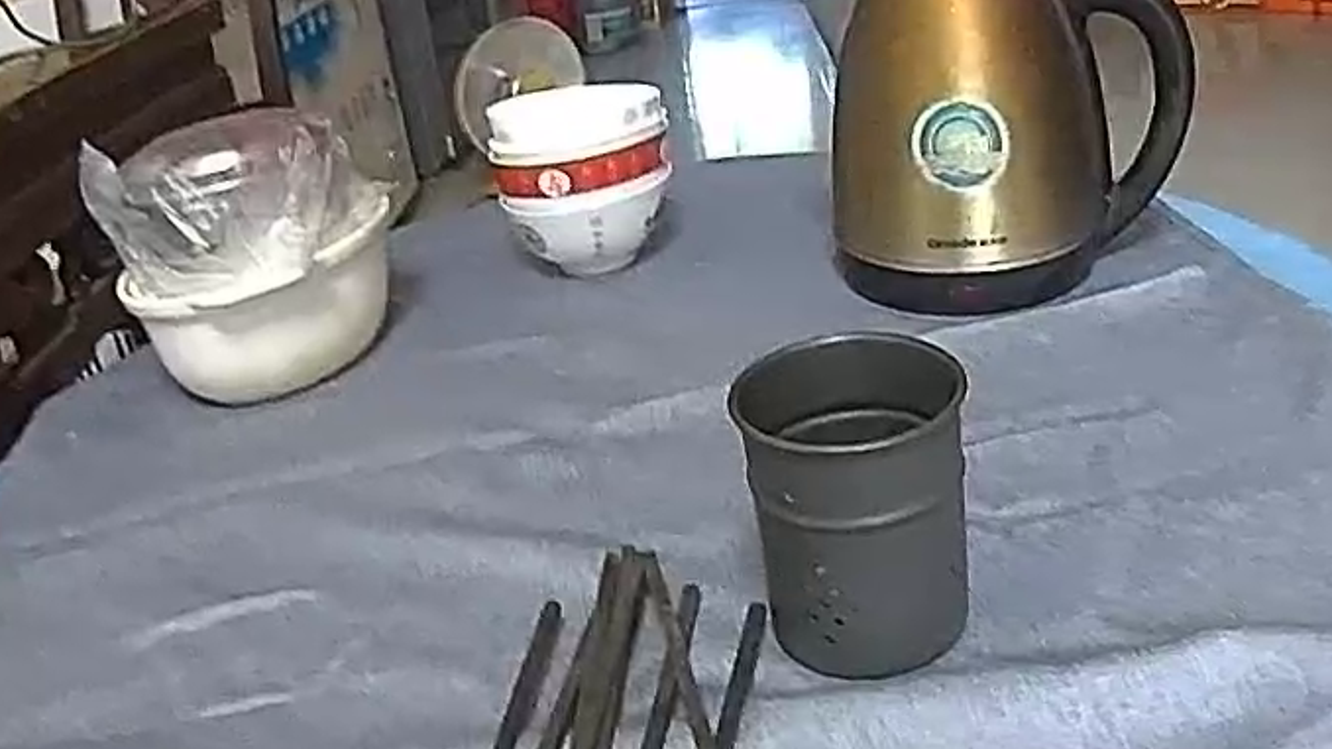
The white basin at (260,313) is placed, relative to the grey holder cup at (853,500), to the left in this shot.
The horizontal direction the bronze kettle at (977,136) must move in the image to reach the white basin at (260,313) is left.
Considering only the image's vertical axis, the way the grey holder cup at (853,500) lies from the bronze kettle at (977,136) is down.
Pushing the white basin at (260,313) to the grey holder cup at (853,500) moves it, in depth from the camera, closer
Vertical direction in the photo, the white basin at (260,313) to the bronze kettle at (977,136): up.
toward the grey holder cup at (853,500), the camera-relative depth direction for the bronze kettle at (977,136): closer
